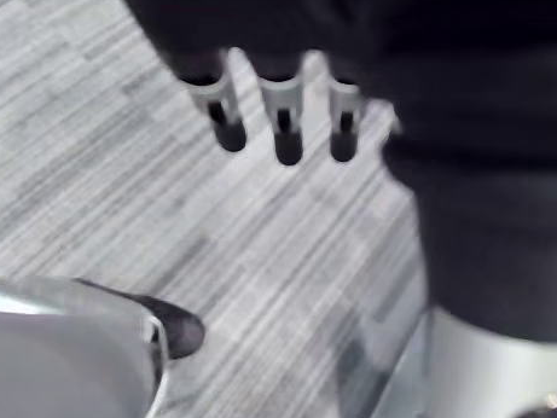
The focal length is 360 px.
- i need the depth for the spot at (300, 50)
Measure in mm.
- 77mm
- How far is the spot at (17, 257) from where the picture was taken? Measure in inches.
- 18.5in
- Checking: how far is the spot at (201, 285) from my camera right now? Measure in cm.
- 51.5cm
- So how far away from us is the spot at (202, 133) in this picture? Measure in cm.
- 57.6cm
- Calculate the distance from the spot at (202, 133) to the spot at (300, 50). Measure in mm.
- 521mm
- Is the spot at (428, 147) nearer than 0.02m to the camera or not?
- No
